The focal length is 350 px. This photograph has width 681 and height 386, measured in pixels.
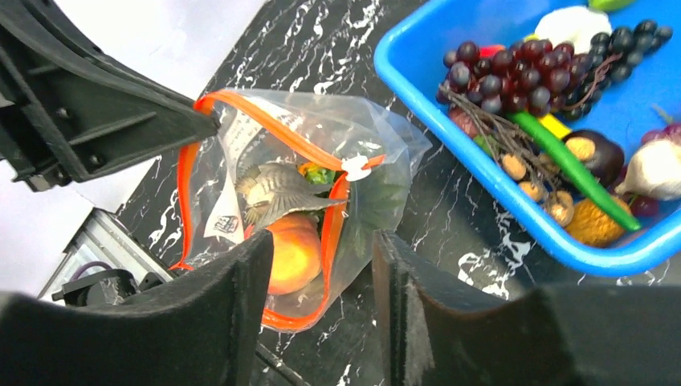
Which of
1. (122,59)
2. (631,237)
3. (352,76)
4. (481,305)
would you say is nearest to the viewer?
(481,305)

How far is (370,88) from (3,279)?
0.680m

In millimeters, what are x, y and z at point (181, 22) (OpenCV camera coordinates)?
(-292, -317, 630)

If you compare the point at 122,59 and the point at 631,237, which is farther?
the point at 122,59

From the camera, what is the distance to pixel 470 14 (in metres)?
0.391

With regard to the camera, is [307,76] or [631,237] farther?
[307,76]

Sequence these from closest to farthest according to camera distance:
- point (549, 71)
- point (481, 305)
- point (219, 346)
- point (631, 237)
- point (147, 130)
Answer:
point (481, 305), point (219, 346), point (147, 130), point (631, 237), point (549, 71)

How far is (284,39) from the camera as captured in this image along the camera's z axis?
638 mm

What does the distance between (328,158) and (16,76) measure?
0.161 m

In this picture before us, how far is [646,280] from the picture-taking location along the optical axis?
31.4 cm

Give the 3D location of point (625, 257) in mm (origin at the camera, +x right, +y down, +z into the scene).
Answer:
(184, 40, 223)

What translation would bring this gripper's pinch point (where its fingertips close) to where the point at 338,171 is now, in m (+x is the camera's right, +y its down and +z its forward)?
(0.007, -0.033, 0.070)

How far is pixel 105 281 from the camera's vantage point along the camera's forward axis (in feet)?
1.274

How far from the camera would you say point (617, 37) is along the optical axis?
366mm

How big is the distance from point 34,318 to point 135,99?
199 millimetres

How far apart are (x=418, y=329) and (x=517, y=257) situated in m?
0.326

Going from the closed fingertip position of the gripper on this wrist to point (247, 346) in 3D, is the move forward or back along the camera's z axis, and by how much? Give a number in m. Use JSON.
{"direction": "back", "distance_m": 0.035}

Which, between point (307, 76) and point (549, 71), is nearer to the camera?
point (549, 71)

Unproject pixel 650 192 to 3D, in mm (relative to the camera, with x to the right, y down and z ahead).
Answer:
(256, -3, 284)

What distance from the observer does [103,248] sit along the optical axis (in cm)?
61.4

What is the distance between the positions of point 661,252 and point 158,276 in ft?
1.921

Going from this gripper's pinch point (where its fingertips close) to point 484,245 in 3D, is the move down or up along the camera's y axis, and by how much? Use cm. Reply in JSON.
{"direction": "down", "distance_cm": 3.6}

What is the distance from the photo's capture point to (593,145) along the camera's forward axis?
29.8 centimetres

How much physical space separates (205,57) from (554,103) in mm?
621

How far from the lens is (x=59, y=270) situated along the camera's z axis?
0.632 m

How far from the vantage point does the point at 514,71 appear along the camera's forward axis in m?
0.354

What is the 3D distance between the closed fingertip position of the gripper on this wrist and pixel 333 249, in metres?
0.078
